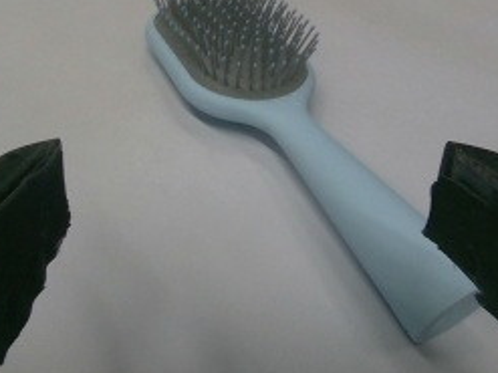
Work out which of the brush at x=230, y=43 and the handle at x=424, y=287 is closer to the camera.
handle

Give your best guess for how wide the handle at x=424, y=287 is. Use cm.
2.3

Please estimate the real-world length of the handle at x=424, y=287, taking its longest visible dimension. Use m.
0.105

